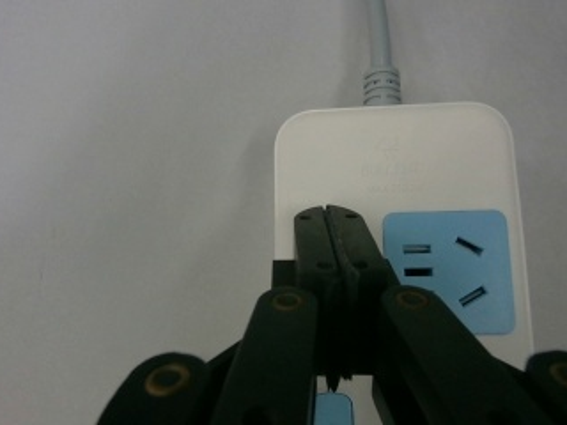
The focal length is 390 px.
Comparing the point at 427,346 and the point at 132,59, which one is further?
the point at 132,59

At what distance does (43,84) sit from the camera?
0.171m

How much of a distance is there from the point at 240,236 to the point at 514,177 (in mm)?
95

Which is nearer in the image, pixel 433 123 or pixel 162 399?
pixel 162 399

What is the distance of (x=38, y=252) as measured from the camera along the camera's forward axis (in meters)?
0.161

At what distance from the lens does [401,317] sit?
6.2 cm

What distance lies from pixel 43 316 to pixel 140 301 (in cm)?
4.2

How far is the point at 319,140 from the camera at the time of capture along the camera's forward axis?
12.0 centimetres

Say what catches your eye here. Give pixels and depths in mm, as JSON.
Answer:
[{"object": "blue socket", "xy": [450, 266], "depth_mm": 109}, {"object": "strip", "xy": [397, 151], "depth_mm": 116}]

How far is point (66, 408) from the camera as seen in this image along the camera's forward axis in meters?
0.150

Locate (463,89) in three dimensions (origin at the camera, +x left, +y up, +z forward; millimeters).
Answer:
(-69, 47, 144)

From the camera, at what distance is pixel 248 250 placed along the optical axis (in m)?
0.148

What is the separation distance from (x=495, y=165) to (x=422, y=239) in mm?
31

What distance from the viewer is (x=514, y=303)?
0.345ft

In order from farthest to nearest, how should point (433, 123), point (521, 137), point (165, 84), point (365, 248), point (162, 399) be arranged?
1. point (165, 84)
2. point (521, 137)
3. point (433, 123)
4. point (365, 248)
5. point (162, 399)

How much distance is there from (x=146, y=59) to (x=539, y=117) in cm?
15.9

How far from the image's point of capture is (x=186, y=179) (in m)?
0.156

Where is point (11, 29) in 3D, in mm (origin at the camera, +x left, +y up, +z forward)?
(124, 84, 177)
